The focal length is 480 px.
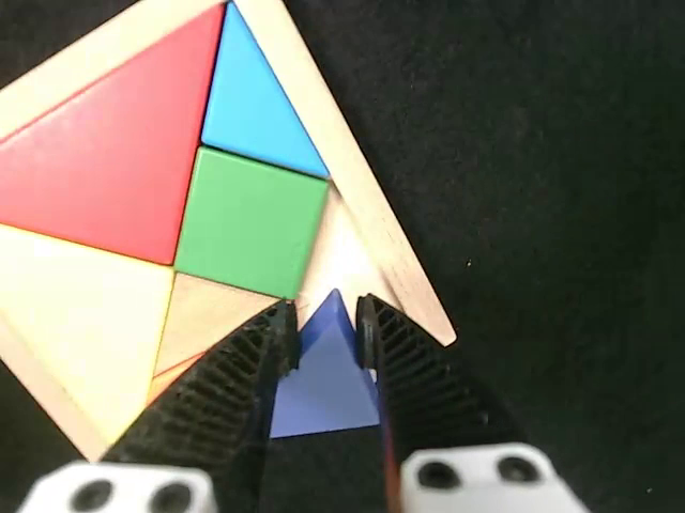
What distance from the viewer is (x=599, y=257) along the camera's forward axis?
15.2cm

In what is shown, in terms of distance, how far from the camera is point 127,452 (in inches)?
3.20

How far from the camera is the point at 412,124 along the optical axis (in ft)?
0.450

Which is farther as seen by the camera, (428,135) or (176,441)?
(428,135)

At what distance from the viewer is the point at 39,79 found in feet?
0.416

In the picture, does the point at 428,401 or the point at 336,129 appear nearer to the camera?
the point at 428,401

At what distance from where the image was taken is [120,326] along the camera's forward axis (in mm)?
150

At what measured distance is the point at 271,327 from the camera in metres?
0.117

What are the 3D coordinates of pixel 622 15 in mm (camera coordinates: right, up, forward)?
(77, 63, 131)

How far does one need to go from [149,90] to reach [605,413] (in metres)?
0.179

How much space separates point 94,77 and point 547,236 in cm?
13.6

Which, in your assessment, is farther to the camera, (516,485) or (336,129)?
(336,129)

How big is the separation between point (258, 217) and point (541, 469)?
0.094 meters

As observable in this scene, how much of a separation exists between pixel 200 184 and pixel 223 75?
0.030 metres

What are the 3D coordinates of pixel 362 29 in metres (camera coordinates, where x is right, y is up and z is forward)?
(0.007, 0.058, 0.129)

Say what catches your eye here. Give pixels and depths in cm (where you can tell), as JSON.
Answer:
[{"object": "blue triangle", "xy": [321, 373]}, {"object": "red triangle", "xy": [107, 139], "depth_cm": 13.2}]

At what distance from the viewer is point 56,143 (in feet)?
0.432

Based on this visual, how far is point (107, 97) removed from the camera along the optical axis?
5.07 inches
